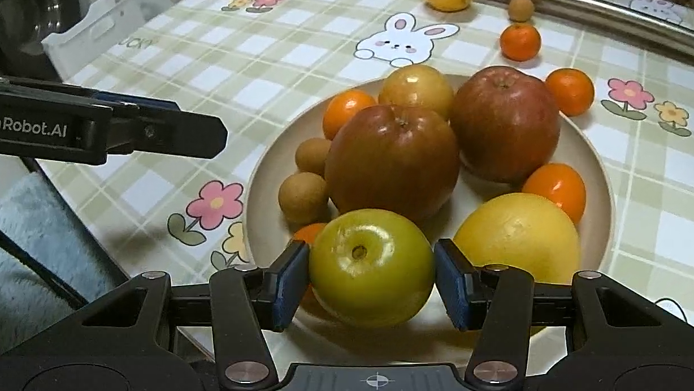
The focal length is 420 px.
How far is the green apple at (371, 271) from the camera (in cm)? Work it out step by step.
Actual span ~ 3.9 cm
Edge pixels: (371, 209), (371, 327)
Span in pixels = 327 - 209 = 118 px
Depth = focal length * actual span / span in pixels = 420 * 3.9 / 118 = 13.9 cm
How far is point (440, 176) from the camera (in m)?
0.197
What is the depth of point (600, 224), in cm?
18.9
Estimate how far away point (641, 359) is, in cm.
5.2
